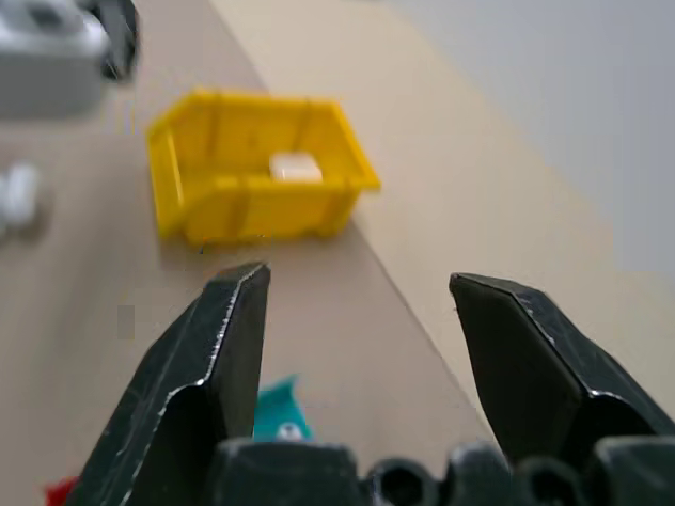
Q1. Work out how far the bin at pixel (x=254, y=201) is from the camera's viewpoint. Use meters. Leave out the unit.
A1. 0.315

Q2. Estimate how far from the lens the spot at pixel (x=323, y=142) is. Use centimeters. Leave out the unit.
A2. 40.0

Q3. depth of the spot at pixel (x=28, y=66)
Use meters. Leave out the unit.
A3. 0.117

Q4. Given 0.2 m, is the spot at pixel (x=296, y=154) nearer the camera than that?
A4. no

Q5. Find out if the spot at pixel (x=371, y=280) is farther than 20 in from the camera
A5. no

